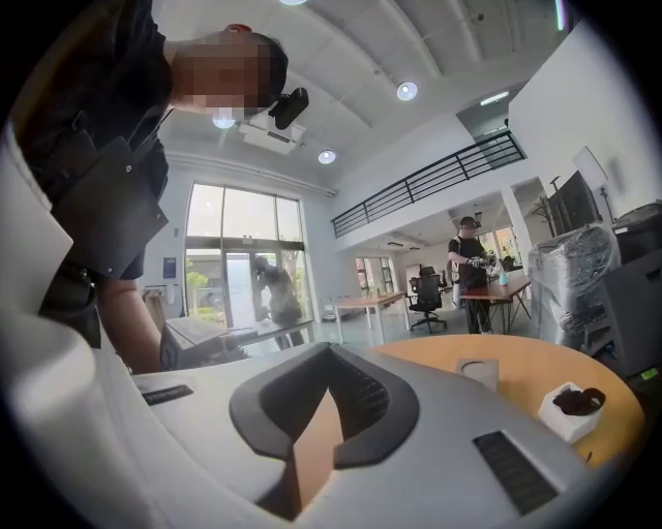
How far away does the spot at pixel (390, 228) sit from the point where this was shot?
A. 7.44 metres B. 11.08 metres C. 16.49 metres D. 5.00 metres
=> D
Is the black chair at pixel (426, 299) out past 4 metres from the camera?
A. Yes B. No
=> B
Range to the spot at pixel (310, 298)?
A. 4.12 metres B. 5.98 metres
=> B
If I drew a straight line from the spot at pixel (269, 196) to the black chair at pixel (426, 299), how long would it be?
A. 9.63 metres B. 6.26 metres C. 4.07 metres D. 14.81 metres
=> B
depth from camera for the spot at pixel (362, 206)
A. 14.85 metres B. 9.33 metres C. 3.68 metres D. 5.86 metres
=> D
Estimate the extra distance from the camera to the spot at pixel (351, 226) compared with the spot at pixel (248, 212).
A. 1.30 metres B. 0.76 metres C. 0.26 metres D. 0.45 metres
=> A
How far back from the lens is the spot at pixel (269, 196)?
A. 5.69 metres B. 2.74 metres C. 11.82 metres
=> A
